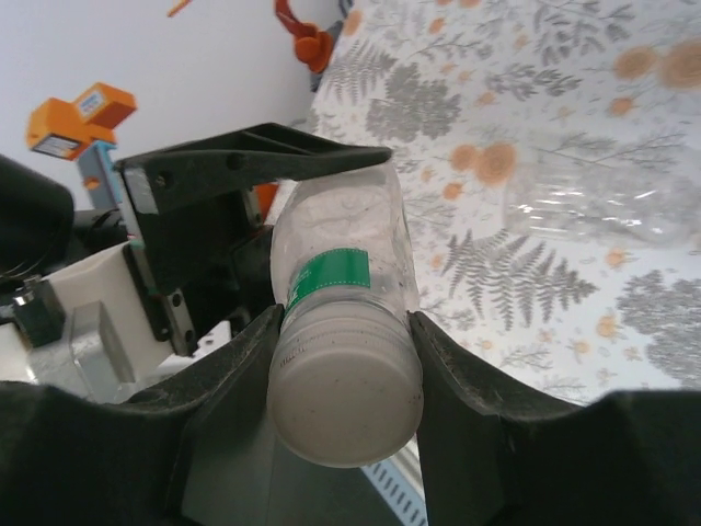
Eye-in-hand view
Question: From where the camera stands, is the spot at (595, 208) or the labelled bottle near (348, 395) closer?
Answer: labelled bottle near (348, 395)

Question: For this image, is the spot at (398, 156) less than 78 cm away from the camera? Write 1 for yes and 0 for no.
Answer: 1

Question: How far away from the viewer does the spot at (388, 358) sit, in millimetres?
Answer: 107

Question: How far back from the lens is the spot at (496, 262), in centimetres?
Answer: 43.6

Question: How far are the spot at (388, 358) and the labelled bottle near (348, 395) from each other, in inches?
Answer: 0.5

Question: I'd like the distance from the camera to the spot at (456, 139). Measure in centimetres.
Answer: 49.3

